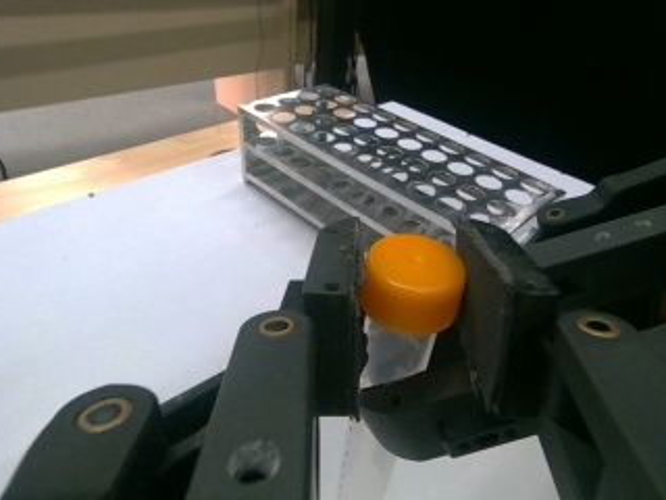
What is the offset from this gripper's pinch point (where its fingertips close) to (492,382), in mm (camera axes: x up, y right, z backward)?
(-22, 11, 32)

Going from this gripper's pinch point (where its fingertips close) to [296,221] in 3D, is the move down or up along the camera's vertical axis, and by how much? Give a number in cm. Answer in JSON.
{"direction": "up", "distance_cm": 2.5}

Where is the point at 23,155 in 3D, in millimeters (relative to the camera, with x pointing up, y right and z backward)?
(358, -1164, -1773)

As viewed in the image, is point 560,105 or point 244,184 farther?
point 560,105

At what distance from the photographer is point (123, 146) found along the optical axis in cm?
188.3

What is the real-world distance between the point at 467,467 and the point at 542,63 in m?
1.04

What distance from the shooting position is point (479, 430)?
0.322 ft

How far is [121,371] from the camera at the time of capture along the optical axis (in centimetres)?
25.5

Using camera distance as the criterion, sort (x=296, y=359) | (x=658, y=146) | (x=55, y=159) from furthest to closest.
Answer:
(x=55, y=159), (x=658, y=146), (x=296, y=359)

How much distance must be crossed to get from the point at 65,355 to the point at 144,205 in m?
0.15

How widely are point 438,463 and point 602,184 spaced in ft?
0.52

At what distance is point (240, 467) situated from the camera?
0.156ft

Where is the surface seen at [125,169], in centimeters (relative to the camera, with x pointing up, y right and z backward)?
(8.0, -20.5, -46.1)

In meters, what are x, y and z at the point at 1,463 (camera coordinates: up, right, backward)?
(-0.097, -0.150, -0.214)

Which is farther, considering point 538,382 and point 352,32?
point 352,32

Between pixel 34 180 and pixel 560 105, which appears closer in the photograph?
pixel 34 180

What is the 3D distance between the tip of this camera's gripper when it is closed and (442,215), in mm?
164

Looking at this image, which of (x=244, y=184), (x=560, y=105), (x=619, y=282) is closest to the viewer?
(x=619, y=282)

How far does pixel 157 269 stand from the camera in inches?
12.69

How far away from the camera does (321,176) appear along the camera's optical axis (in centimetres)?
34.8

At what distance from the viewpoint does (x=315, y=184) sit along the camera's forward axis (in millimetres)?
345

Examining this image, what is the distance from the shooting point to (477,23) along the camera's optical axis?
110.5 centimetres

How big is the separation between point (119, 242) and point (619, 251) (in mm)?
326

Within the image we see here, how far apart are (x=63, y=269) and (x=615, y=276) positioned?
1.071 ft

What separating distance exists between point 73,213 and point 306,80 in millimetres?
1579

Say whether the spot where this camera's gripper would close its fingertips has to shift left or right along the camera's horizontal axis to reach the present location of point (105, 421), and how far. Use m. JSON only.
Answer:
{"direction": "left", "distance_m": 0.045}

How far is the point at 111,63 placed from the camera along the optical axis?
4.581ft
